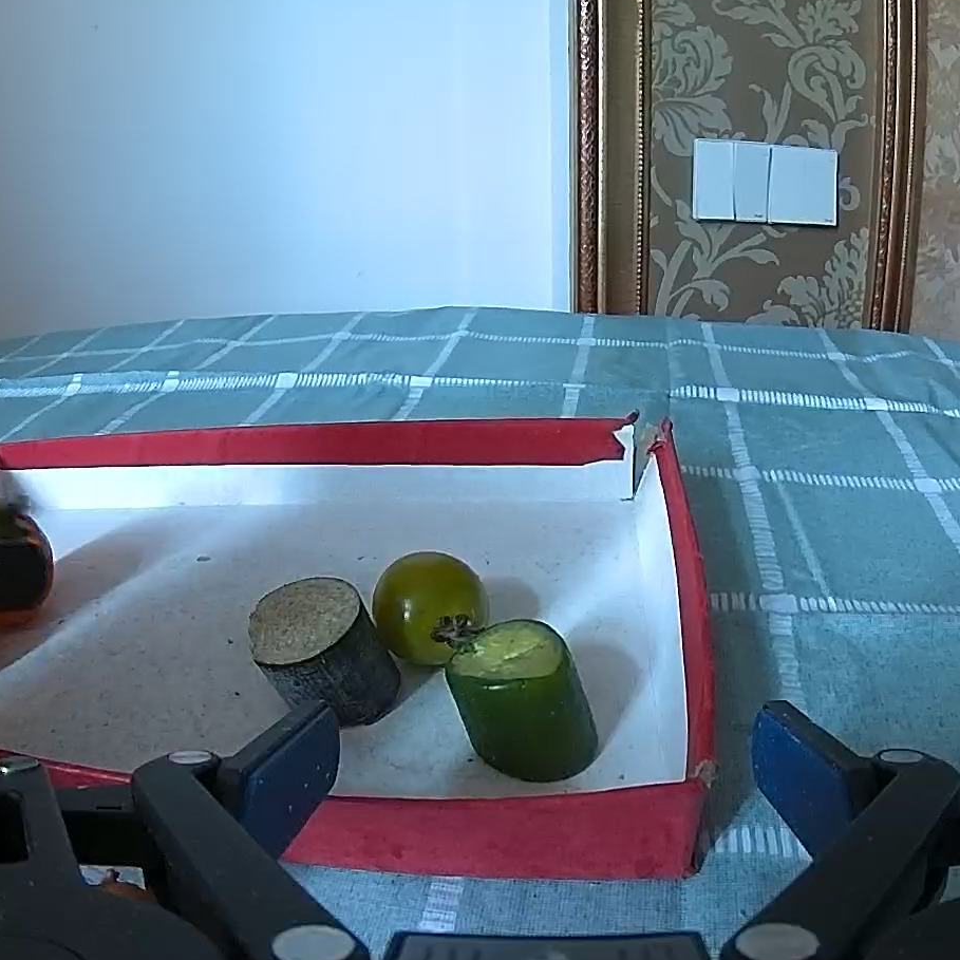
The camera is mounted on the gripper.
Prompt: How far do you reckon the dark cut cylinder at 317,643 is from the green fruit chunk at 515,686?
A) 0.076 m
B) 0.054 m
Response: B

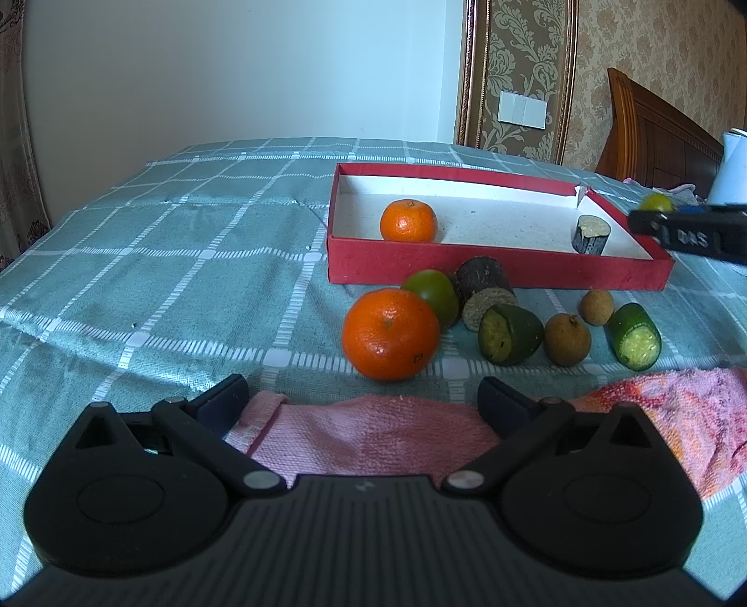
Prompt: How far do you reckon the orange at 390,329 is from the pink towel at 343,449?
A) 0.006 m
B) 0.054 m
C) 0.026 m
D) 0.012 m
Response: B

